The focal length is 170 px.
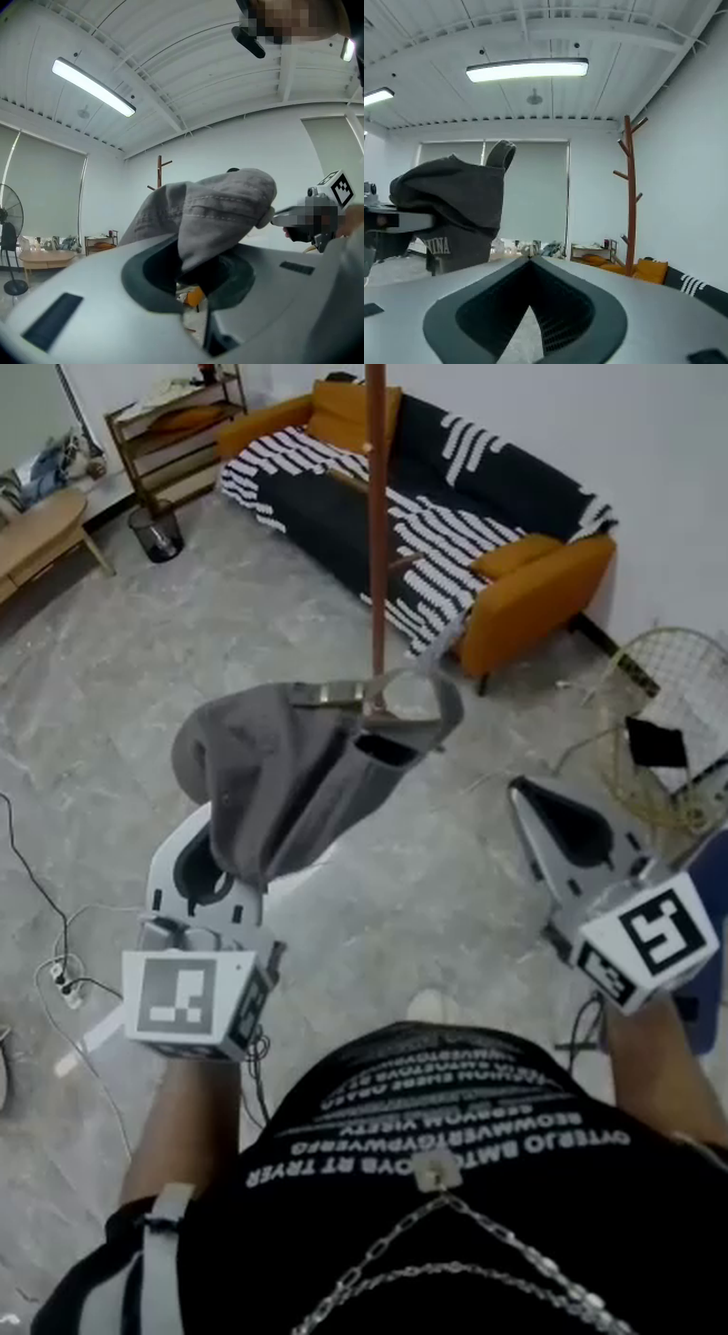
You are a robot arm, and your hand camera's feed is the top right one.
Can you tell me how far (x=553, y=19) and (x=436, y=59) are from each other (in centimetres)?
142.8

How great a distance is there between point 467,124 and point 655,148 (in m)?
3.348

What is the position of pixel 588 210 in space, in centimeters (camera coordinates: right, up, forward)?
(72.3, -49.7, 283.6)

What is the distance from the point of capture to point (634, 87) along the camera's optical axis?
2003mm

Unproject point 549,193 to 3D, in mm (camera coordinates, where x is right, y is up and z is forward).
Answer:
(62, -205, 3063)

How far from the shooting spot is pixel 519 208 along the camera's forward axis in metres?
3.049

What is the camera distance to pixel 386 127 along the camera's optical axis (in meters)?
3.095

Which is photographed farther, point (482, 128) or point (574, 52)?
point (482, 128)

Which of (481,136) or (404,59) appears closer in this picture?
(404,59)

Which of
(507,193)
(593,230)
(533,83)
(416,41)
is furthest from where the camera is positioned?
(507,193)

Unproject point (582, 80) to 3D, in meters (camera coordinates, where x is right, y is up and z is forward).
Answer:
(0.499, 1.325, 1.979)

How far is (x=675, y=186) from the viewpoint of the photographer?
164.8cm

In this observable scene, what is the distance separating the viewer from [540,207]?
3.031m

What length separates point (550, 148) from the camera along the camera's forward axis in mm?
3184

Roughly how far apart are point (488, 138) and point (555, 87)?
1.676 metres

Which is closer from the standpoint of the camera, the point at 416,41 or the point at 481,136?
the point at 416,41

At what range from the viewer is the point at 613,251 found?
2474mm

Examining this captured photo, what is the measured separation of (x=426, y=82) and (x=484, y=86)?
34.11 inches

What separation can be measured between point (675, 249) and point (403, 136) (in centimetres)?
541.6

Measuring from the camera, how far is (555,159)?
10.327 feet

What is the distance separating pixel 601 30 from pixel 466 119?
2.848m

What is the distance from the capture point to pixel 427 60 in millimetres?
1466

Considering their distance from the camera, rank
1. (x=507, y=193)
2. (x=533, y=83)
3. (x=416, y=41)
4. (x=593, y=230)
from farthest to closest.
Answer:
(x=507, y=193), (x=593, y=230), (x=533, y=83), (x=416, y=41)
